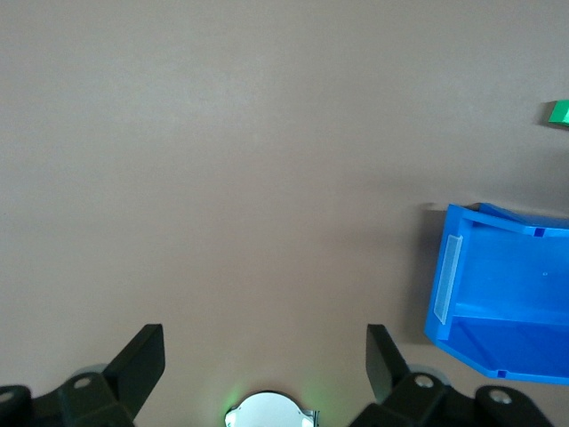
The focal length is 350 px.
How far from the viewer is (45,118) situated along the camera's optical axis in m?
0.611

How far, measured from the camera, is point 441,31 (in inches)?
21.32

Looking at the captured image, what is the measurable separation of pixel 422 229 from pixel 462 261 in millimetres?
92

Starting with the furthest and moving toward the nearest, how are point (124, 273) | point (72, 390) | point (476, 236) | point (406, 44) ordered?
1. point (124, 273)
2. point (476, 236)
3. point (406, 44)
4. point (72, 390)

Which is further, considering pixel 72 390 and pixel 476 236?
pixel 476 236

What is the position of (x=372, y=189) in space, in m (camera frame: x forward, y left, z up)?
(0.609, -0.151, 0.048)

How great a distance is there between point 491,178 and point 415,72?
0.224 meters

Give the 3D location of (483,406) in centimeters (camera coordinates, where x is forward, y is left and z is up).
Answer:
(9.4, -5.4, -5.2)

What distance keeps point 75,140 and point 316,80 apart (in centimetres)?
44.4

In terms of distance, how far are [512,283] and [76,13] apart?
898mm

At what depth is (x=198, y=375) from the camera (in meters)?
0.722

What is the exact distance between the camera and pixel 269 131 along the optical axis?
0.595 metres

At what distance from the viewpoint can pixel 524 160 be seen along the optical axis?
582mm

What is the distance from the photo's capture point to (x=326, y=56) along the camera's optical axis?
22.06 inches

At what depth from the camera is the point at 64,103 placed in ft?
1.977

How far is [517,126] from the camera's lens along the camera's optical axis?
0.570 m

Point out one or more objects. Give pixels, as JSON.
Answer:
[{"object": "green cube", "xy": [558, 112]}]

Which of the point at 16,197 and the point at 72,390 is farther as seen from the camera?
the point at 16,197
